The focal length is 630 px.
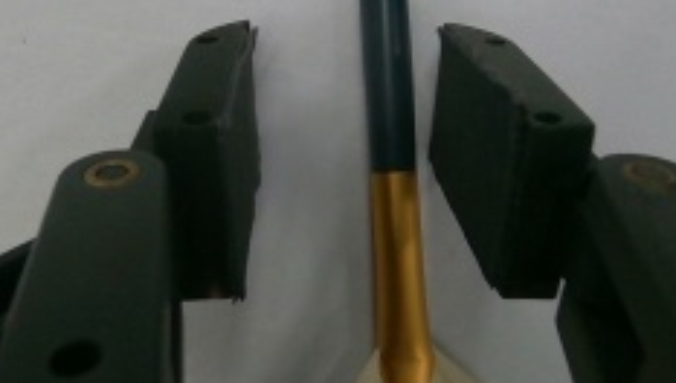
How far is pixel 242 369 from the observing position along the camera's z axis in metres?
0.111

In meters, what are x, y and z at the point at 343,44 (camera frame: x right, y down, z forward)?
(0.001, -0.026, 0.108)

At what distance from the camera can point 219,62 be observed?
0.283 feet

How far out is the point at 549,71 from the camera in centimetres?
11.1

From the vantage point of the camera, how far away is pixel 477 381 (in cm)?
11.4

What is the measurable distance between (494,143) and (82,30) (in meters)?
0.072

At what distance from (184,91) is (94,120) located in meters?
0.034

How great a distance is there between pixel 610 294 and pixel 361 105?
54 millimetres

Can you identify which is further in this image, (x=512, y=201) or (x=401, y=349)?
(x=401, y=349)

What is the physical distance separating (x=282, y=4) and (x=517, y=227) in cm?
5.6

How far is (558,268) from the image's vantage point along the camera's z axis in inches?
3.17

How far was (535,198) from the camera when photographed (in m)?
0.075

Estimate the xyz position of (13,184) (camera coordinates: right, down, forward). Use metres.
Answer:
(-0.056, -0.001, 0.106)

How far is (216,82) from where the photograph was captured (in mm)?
81

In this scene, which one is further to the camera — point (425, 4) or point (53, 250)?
point (425, 4)

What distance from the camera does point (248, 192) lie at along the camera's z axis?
8.9cm

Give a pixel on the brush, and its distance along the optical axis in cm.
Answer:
(390,137), 10.7 cm

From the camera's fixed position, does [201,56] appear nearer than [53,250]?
No
